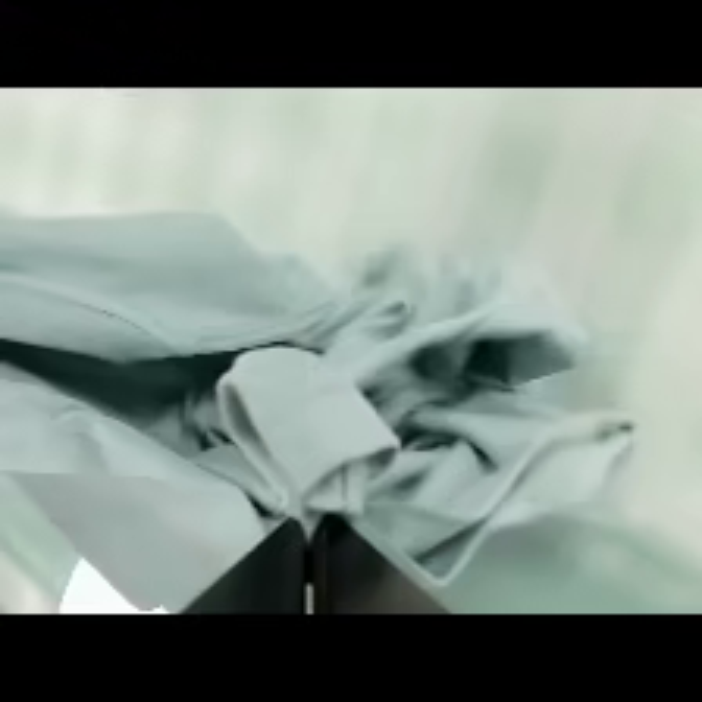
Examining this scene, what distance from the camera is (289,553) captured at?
0.163 metres

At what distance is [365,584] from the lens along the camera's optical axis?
0.144 metres

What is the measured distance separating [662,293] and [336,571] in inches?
10.10

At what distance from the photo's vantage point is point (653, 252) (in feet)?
1.110

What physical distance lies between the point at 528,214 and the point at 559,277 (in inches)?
1.43

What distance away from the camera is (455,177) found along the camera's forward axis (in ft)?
1.257

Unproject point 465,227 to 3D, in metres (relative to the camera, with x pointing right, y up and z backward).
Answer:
(0.085, 0.086, -0.380)

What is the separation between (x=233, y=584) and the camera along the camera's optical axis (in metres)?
0.143

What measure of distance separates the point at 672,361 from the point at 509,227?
10.3cm

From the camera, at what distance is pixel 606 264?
349 mm

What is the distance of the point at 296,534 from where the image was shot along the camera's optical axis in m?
0.175

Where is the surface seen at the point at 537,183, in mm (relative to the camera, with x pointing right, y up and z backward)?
(118, 105, -363)

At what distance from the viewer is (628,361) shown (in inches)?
13.57

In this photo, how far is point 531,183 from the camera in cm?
36.5

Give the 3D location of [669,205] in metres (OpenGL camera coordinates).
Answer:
(0.169, 0.086, -0.334)

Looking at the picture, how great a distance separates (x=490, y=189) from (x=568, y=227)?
0.045 metres

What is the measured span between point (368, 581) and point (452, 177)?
29.1cm
